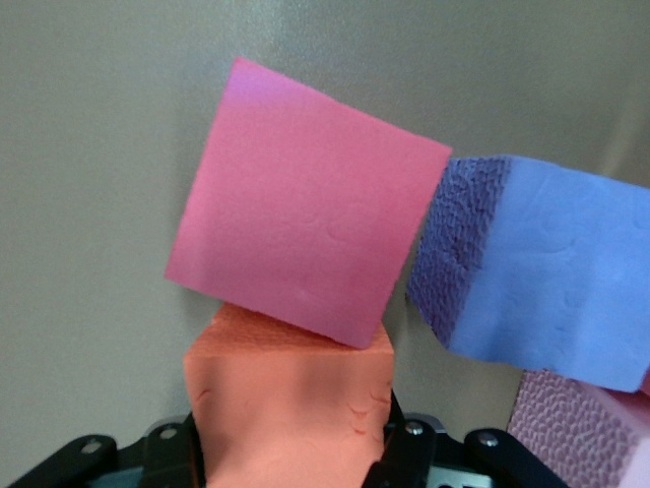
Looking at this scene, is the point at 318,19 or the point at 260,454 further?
the point at 318,19

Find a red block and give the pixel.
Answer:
(304, 238)

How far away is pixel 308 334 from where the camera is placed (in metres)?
0.111

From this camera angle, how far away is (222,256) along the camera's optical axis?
0.321 feet

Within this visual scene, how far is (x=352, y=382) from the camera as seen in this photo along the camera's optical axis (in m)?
0.105

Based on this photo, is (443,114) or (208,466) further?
(443,114)

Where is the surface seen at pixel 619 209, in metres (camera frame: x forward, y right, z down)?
(0.106, 0.080, -0.010)

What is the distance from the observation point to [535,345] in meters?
0.113

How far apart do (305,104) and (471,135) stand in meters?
0.091

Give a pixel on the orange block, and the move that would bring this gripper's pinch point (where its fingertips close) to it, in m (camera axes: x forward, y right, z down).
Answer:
(289,416), offset (-0.057, 0.001, -0.013)

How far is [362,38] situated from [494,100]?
0.187ft

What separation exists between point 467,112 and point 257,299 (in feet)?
0.370

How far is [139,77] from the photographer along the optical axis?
5.80 inches

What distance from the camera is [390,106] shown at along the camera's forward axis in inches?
6.03

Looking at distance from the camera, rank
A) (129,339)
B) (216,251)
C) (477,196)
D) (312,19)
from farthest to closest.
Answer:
(129,339), (312,19), (477,196), (216,251)

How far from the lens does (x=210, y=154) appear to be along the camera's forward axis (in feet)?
0.307

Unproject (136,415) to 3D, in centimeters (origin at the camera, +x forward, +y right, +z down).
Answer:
(17.6, -8.6, 7.7)

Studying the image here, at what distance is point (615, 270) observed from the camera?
0.361 ft
